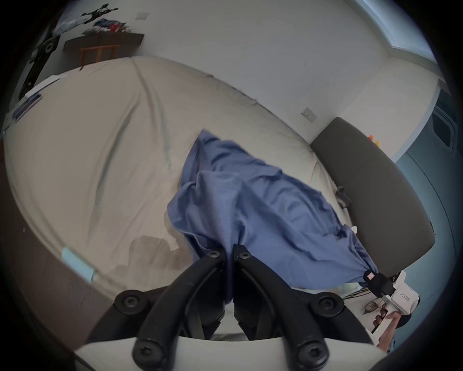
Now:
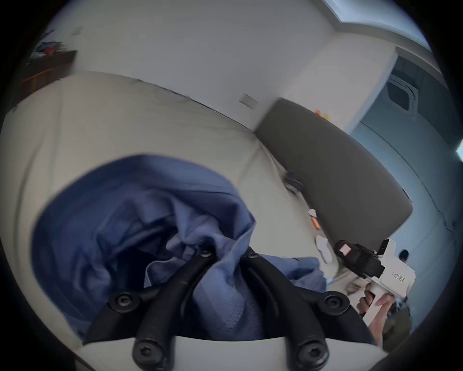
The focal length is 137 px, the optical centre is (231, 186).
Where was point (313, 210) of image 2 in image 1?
[355, 227]
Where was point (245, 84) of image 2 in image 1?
[308, 99]
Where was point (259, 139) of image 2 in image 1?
[314, 152]
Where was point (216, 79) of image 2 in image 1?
[283, 89]
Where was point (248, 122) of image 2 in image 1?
[306, 135]
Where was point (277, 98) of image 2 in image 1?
[334, 117]
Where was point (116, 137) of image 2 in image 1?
[214, 120]
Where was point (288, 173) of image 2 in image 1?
[340, 188]
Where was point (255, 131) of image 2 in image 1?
[311, 144]
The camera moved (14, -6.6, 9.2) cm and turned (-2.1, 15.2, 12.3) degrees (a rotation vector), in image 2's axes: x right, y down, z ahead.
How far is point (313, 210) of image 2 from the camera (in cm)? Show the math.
In image 1: (355, 227)
Lens distortion: too large to triangulate
Estimated depth ≈ 69.5 cm
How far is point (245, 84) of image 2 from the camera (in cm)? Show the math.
In image 1: (308, 99)
Lens distortion: too large to triangulate
Estimated depth ≈ 108.4 cm
